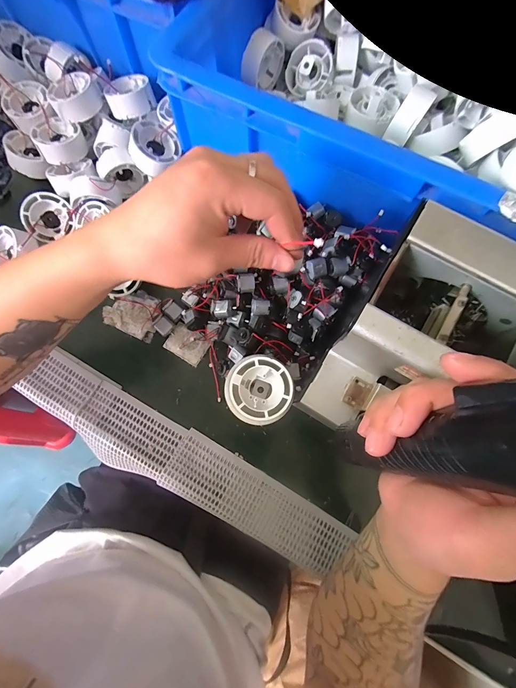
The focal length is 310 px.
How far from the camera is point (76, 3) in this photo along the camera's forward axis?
0.347 m

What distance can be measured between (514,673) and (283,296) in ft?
1.412

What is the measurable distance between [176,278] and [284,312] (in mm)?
155

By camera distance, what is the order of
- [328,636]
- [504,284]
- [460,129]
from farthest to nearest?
[460,129] → [328,636] → [504,284]

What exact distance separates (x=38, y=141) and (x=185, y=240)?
12.64 inches

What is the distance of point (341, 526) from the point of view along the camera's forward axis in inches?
12.03

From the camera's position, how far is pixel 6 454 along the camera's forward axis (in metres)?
1.053

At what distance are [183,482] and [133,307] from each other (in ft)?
0.684

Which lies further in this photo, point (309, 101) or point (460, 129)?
point (309, 101)

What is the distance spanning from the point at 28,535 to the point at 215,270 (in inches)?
19.31

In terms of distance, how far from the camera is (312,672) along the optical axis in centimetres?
27.4

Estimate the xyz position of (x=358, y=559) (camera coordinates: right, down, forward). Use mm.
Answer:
(76, 162, 230)

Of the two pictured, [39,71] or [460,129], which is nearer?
[460,129]

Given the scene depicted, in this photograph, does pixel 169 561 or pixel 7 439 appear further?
pixel 7 439

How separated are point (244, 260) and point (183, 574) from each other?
36.3 centimetres

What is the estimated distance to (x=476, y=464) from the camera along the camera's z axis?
131 mm

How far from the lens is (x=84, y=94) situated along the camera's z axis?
355mm

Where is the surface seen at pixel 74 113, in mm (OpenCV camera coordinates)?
(-216, -270, 362)

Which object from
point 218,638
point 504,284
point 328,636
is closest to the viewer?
point 504,284

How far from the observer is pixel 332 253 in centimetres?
32.1

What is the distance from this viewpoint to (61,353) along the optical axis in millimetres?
340

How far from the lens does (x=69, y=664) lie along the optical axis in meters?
0.221

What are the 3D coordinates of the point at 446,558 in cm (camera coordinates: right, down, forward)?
(8.6, 9.8, 14.0)
